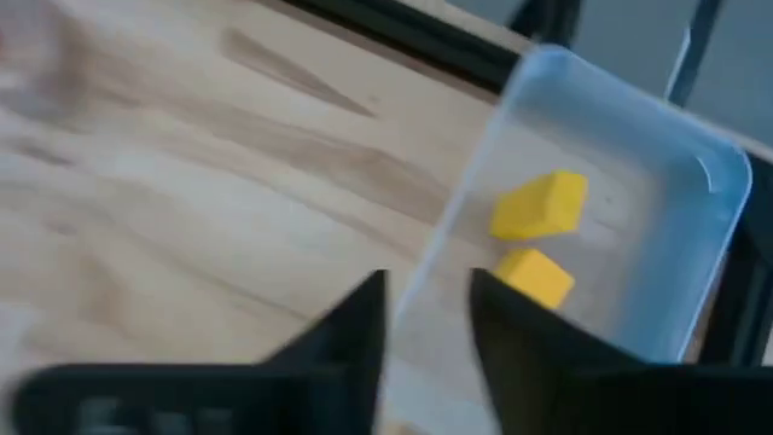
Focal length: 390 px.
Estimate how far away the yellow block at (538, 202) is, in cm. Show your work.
Actual size: about 3.1 cm
Endpoints: (534, 179), (544, 235)
Size in the image = sqrt((544 - 534)^2 + (235 - 179)^2) = 57 px
Distance = focal length * actual size / size in the image = 390 * 3.1 / 57 = 21.2 cm
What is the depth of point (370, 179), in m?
0.241
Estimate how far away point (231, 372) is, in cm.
3.5
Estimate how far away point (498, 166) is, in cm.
24.8
